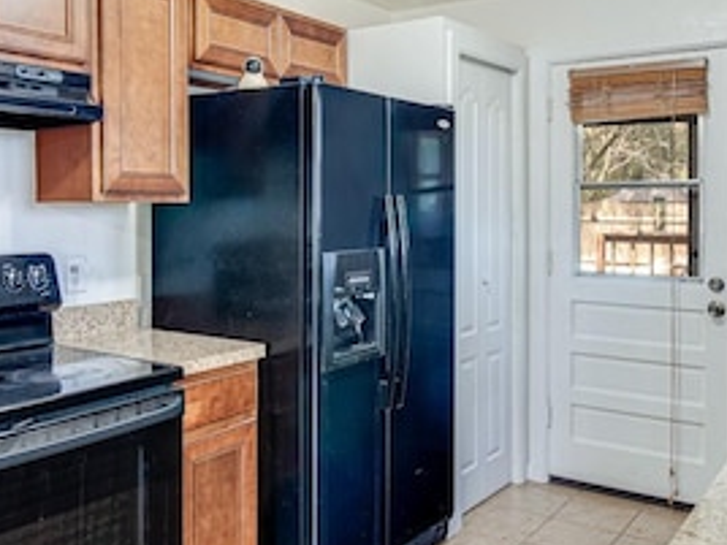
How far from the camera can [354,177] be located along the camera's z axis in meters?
2.81

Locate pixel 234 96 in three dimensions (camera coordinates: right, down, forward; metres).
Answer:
(-0.42, -0.58, 2.81)

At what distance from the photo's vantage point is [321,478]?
2.76m

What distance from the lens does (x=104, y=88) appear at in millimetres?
2580

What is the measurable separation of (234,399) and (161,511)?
443 mm

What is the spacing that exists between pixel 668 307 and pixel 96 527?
267cm

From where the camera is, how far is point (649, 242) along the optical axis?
3884 mm

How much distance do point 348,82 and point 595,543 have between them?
215 centimetres

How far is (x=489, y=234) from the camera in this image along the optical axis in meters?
3.87

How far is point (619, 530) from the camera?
11.9 feet

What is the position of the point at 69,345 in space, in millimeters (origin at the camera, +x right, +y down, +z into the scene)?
(-952, 235, 2805)

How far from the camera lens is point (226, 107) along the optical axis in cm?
283

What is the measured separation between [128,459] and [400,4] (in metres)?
2.96

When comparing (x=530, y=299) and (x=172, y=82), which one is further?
(x=530, y=299)

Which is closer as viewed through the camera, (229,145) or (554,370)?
(229,145)

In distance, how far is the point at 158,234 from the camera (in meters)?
3.05

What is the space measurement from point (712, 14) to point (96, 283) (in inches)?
107

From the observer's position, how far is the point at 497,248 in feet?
12.9

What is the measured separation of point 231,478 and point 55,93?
126 centimetres

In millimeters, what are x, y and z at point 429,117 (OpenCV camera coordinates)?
(250, -584, 3225)

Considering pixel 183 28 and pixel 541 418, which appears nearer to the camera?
pixel 183 28
